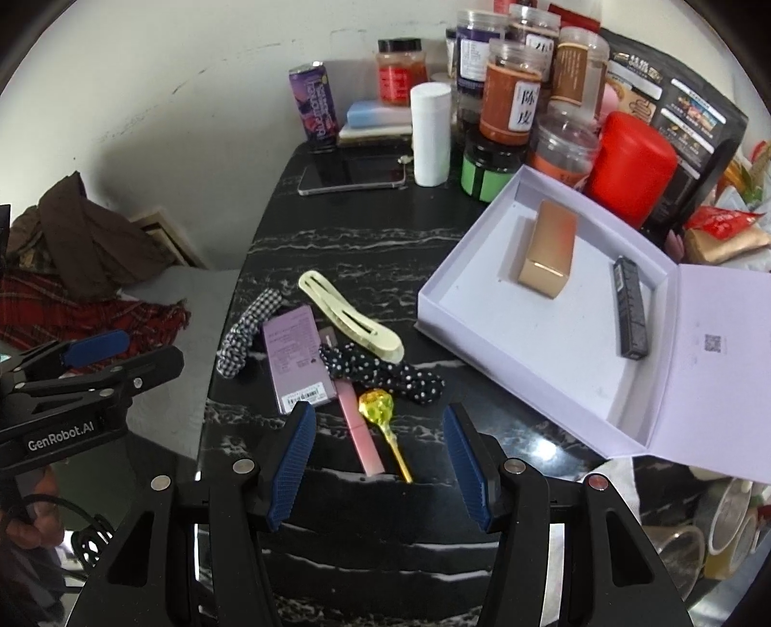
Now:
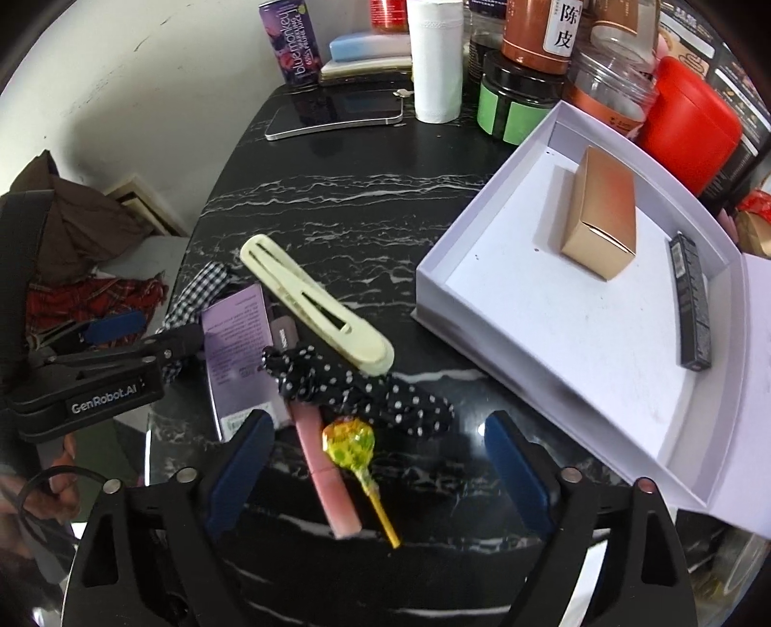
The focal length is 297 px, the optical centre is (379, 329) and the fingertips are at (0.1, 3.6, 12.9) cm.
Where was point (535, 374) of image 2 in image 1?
[502, 363]
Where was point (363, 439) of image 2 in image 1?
[386, 401]
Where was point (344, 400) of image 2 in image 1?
[374, 375]
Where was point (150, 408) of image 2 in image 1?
[208, 399]
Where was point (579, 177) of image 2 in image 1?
[534, 225]
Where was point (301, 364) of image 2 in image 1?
[346, 354]
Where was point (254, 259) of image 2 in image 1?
[309, 287]
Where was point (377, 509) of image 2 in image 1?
[396, 454]
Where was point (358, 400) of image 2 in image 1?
[383, 376]
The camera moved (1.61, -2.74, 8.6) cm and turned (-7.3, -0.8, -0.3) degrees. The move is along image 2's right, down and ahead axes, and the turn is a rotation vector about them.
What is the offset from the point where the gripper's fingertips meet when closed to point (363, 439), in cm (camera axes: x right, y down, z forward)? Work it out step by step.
In image 1: (386, 401)
Lens distortion: small
Corrected for the turn = (386, 401) rotated by (7.3, 0.8, 0.3) degrees = (390, 362)
Disparity in y = 362 - 439 = -77 px
Pixels from centre = 362 - 329 = 33 px
Depth = (focal length × move down - pixels from centre × move ahead) / disparity = (297 × (-2.74) - 33 × 8.6) / (-77) = (-813.78 - 283.8) / (-77) = -1097.58 / (-77) = 14.3 cm
Right of the camera ≈ -0.8 cm
Down from the camera ≈ 5.6 cm
From the fingertips = (right, down, depth) - fingertips = (-0.8, 5.6, 14.3) - (0.1, 3.6, 12.9) = (-0.9, 2.0, 1.4) cm
Would the fingertips close on that exact spot? no
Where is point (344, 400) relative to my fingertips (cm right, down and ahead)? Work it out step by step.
In image 1: (374, 375)
Lens distortion: small
Corrected for the turn = (374, 375) rotated by (7.3, 0.8, 0.3) degrees = (378, 337)
Disparity in y = 337 - 400 = -63 px
Pixels from centre = 337 - 329 = 8 px
Depth = (focal length × move down - pixels from centre × move ahead) / disparity = (297 × (-2.74) - 8 × 8.6) / (-63) = (-813.78 - 68.8) / (-63) = -882.58 / (-63) = 14.0 cm
Right of the camera = (x - centre x) × depth / focal length = (344 - 379) × 14.0 / 297 = -1.6 cm
Down from the camera = (y - centre y) × depth / focal length = (400 - 329) × 14.0 / 297 = 3.3 cm
From the fingertips = (right, down, depth) - fingertips = (-1.6, 3.3, 14.0) - (0.1, 3.6, 12.9) = (-1.7, -0.3, 1.1) cm
Would the fingertips close on that exact spot? maybe
